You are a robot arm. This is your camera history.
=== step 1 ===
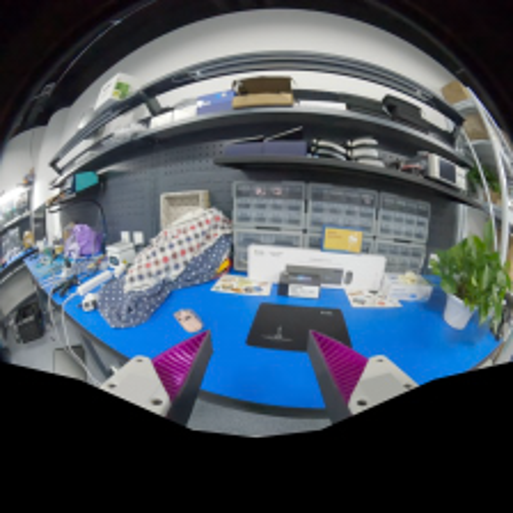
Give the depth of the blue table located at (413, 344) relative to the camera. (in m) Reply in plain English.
Measured from the camera, the blue table located at (413, 344) is 0.371 meters away.
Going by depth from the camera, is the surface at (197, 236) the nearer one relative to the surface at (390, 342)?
No.
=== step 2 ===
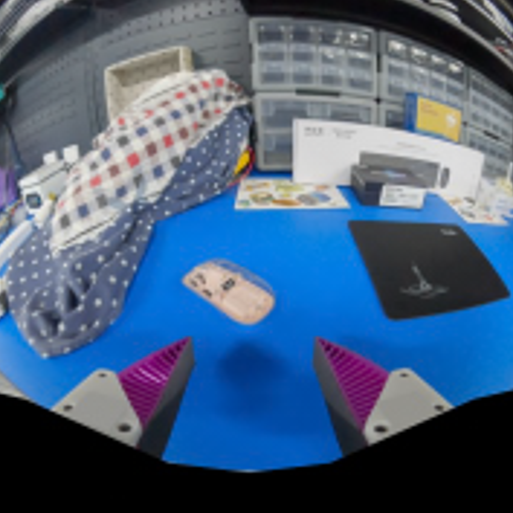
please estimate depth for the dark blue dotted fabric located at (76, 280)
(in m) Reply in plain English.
The range from the camera to the dark blue dotted fabric located at (76, 280) is 0.245 meters.
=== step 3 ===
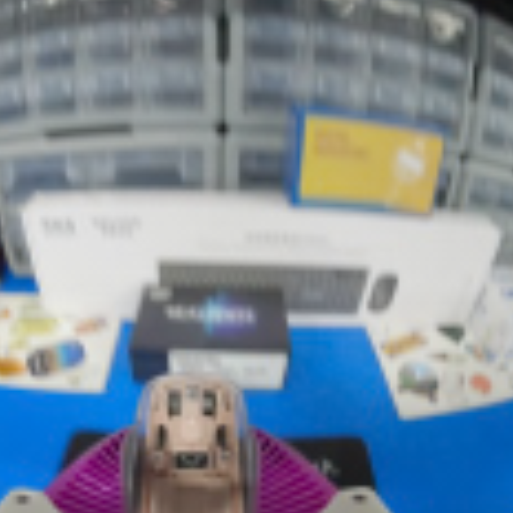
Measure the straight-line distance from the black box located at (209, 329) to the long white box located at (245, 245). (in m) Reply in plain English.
In the real scene, the black box located at (209, 329) and the long white box located at (245, 245) are separated by 0.091 meters, point to point.
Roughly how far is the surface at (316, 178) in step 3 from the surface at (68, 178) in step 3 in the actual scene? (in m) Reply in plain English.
The vector from the surface at (316, 178) in step 3 to the surface at (68, 178) in step 3 has a length of 0.271 meters.
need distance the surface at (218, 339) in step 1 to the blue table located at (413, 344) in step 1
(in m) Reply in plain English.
The estimated distance from the blue table located at (413, 344) in step 1 to the surface at (218, 339) in step 1 is 0.528 meters.
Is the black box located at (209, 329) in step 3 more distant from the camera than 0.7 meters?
No.
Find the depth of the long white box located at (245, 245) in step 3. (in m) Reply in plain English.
The range from the camera to the long white box located at (245, 245) in step 3 is 0.384 meters.
